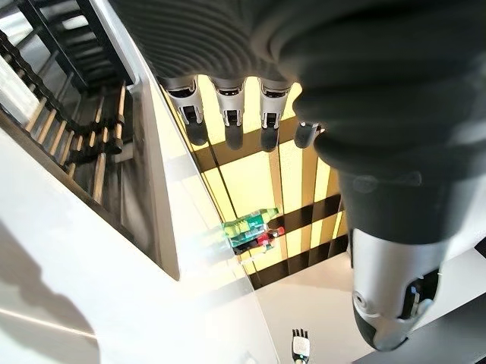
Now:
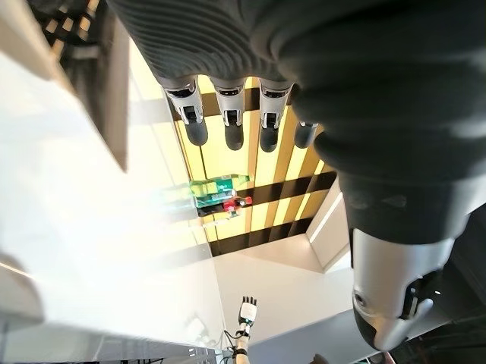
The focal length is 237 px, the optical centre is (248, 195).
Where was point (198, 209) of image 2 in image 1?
[234, 248]
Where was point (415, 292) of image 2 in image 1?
on the gripper
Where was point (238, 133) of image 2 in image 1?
on the gripper
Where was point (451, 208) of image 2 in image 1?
on the gripper
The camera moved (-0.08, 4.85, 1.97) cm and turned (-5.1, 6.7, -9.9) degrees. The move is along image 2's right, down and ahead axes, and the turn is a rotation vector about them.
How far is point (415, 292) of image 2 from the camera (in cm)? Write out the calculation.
Same point in image 1: it moves with the camera, so can't triangulate
Depth ≈ 11.4 cm
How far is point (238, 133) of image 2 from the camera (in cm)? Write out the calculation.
Same point in image 1: it moves with the camera, so can't triangulate
Depth ≈ 18.5 cm
